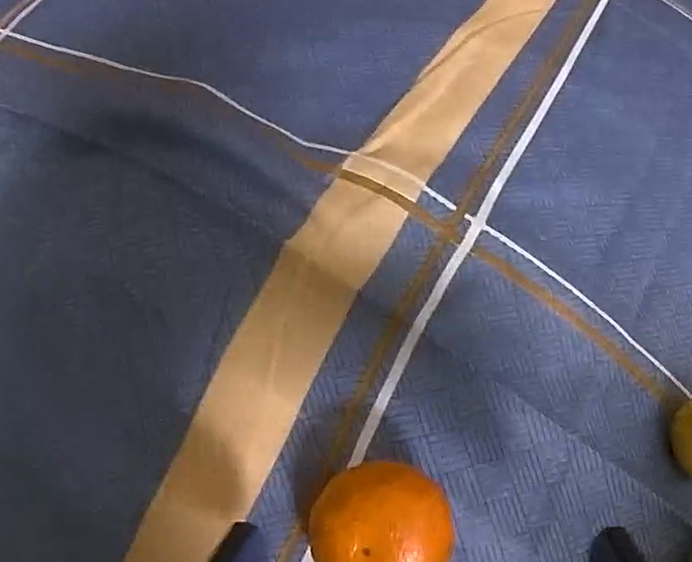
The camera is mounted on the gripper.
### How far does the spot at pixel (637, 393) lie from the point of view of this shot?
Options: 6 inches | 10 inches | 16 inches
6 inches

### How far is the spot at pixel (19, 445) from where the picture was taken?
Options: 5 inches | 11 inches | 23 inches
5 inches

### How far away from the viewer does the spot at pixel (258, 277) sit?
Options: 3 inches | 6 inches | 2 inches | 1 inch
6 inches

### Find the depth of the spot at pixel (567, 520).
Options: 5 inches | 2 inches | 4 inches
5 inches

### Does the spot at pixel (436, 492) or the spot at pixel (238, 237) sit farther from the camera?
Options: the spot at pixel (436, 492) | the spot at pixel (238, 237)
the spot at pixel (238, 237)

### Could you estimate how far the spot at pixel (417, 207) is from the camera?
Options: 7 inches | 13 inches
7 inches

